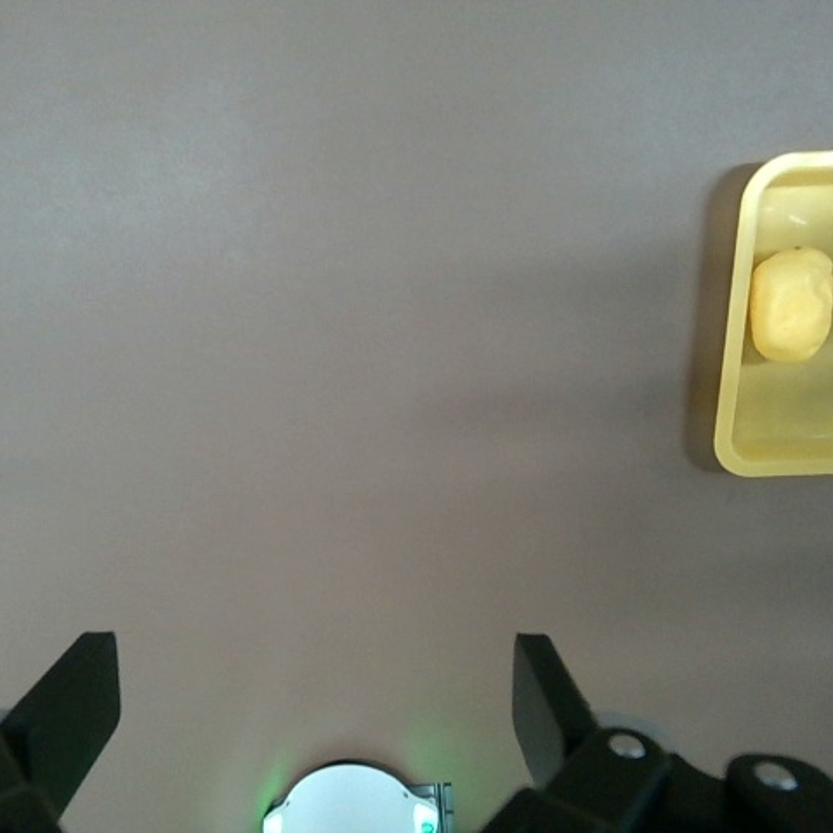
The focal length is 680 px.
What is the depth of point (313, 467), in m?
0.604
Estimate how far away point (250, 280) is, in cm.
56.1
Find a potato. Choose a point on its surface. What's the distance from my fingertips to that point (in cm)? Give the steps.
Where the fingertips would meet: at (317, 678), depth: about 16.4 cm
Potato: at (792, 282), depth: about 51.1 cm
Ahead = object depth - fingertip depth = 51.1 - 16.4 = 34.7 cm
Right of the fingertips: about 34.2 cm
Down from the fingertips: about -17.1 cm
Distance = sqrt(ahead^2 + right^2 + down^2) = sqrt(34.7^2 + 34.2^2 + (-17.1)^2) = 51.6 cm
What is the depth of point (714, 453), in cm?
59.1
